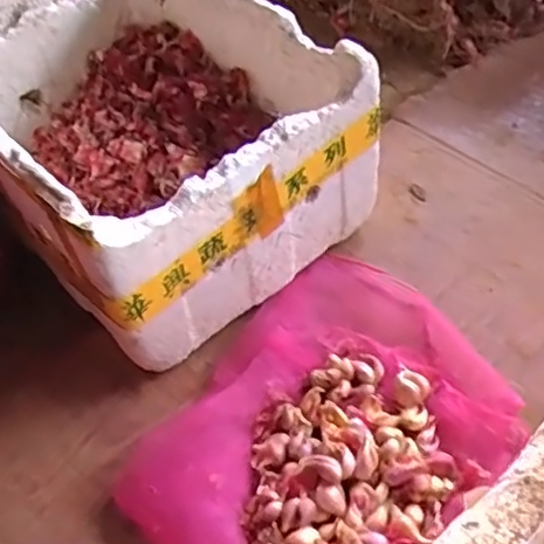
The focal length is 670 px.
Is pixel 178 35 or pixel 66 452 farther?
pixel 178 35

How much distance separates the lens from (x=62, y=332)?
0.90 metres

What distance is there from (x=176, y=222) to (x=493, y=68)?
0.83m

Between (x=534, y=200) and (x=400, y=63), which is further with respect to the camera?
(x=400, y=63)

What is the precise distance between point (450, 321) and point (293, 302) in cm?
22.1

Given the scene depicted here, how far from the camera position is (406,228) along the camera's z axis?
103.5cm

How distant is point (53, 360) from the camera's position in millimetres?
881

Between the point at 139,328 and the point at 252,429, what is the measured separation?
0.600 ft

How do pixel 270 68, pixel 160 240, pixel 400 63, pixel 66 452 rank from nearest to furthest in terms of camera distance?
pixel 160 240
pixel 66 452
pixel 270 68
pixel 400 63

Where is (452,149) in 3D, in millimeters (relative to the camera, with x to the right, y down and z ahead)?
(309, -211, 1147)

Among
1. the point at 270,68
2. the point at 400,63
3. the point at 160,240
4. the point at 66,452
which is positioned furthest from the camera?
the point at 400,63

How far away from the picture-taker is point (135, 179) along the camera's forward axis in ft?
3.30

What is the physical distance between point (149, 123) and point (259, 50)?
0.20 m

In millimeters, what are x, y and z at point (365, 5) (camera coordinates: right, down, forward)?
(187, -533, 1341)

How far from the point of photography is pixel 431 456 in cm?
77.5

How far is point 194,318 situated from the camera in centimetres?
85.8

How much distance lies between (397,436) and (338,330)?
17.3 cm

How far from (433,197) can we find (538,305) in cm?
25.0

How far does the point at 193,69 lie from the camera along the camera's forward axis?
107.5 centimetres

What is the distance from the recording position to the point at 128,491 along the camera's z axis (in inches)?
29.84

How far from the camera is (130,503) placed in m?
0.75

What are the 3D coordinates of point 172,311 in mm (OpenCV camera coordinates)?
(-123, 49, 820)

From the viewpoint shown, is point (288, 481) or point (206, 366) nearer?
point (288, 481)
